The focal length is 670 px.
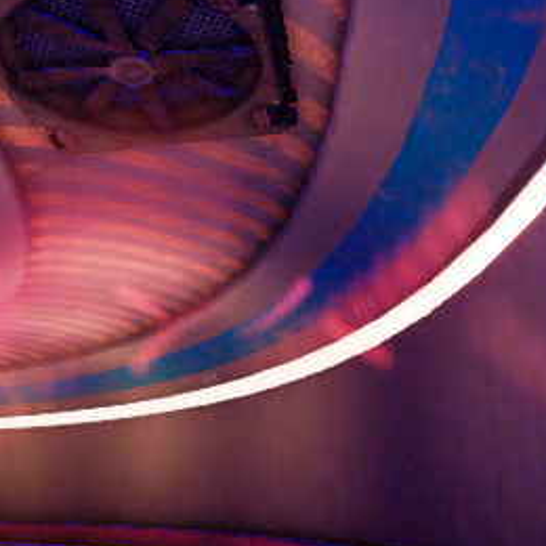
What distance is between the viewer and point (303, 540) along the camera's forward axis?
82.0 ft

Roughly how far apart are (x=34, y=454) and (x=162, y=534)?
561 inches

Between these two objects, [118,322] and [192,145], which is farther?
[118,322]

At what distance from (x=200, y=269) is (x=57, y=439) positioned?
2307 cm

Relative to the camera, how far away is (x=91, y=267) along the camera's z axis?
88.4ft

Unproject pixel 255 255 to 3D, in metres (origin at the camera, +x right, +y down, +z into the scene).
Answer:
(-0.73, -0.55, 24.67)

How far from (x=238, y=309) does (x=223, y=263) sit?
3015 millimetres

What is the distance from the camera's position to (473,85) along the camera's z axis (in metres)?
12.2

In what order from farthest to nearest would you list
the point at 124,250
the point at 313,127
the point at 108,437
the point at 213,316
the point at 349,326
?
the point at 108,437, the point at 213,316, the point at 124,250, the point at 349,326, the point at 313,127

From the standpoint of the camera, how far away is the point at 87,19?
1250 cm

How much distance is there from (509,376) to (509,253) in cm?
242

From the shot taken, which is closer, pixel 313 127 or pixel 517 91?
pixel 517 91

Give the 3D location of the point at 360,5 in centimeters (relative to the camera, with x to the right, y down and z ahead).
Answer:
(141, -443, 1173)

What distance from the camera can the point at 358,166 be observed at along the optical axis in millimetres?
16519

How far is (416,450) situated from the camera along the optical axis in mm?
18327

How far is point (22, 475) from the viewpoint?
4417 cm

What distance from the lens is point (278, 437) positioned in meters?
28.6

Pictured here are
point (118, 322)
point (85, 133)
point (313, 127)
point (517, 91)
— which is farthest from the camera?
point (118, 322)

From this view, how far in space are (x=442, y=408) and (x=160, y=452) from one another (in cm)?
2385

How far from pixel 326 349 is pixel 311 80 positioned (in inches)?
525

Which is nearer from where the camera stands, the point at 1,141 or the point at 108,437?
the point at 1,141

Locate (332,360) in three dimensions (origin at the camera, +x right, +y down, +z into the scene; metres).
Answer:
(2.22, 3.46, 25.83)

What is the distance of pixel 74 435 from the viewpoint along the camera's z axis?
1683 inches
